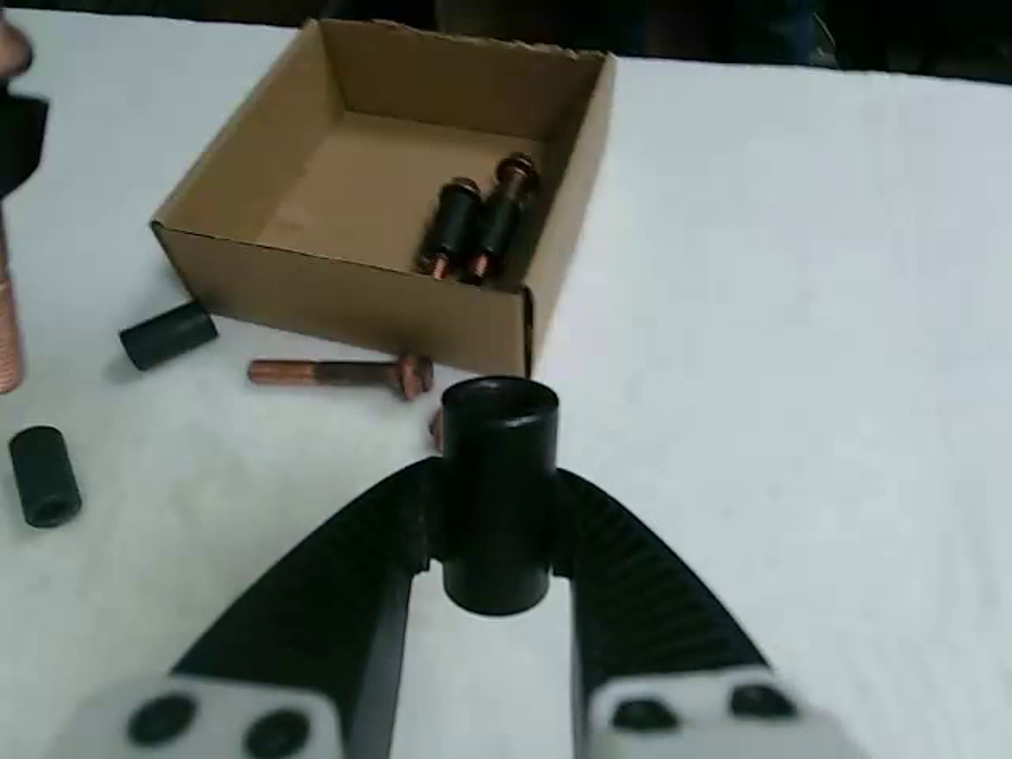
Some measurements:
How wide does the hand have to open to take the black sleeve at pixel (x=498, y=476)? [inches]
0.8 inches
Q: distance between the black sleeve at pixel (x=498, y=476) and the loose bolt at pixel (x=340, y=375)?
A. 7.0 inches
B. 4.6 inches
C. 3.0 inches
A
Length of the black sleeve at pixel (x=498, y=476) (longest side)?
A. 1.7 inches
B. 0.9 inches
A
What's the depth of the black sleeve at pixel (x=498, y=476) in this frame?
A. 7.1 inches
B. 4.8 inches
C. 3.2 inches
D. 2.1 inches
B
